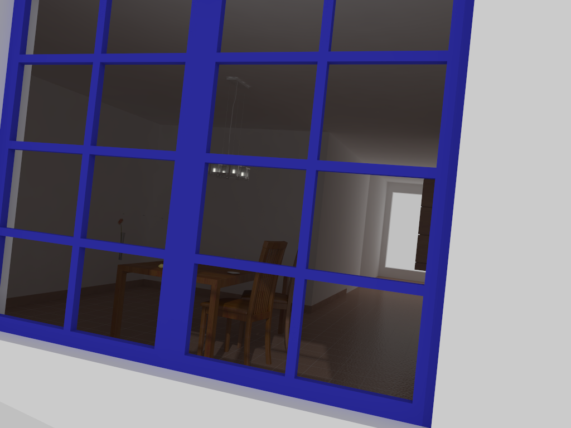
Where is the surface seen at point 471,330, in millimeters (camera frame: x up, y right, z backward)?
(-303, 482, -1281)

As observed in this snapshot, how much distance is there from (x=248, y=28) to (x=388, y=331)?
414 centimetres

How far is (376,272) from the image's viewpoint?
12.7 metres

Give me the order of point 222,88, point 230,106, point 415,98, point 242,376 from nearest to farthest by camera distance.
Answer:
1. point 242,376
2. point 415,98
3. point 222,88
4. point 230,106

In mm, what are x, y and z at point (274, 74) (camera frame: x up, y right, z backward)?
(1222, -95, -4326)

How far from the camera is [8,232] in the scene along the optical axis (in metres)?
1.89

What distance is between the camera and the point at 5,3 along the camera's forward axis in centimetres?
190

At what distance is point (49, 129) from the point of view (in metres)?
5.59

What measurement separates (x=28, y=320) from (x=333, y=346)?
3651mm

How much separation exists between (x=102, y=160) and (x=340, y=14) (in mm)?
4486

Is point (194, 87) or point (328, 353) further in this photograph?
point (328, 353)

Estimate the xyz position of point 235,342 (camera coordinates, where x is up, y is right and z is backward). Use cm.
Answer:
(-125, -49, -482)

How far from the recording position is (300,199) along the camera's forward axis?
271 inches

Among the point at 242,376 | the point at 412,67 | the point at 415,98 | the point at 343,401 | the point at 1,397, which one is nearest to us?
the point at 343,401

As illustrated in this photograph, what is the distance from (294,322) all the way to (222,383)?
308 mm

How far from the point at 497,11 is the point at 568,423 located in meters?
1.05

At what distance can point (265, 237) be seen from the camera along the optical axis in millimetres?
7025

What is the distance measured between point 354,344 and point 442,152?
13.7 ft

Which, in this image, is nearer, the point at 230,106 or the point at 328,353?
the point at 328,353

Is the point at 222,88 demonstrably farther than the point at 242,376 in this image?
Yes

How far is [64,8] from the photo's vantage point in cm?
331

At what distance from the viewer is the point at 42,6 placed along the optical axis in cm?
332

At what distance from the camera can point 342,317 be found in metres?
6.71
